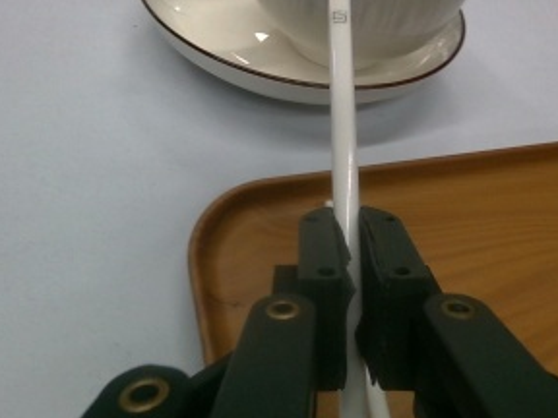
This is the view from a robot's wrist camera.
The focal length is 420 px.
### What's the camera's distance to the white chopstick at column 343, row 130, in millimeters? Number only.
99

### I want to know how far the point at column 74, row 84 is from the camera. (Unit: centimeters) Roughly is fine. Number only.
21

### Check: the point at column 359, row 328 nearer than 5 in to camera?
yes

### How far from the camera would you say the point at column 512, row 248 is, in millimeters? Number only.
175

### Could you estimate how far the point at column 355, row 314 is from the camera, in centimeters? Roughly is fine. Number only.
8

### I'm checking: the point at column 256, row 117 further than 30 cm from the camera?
no

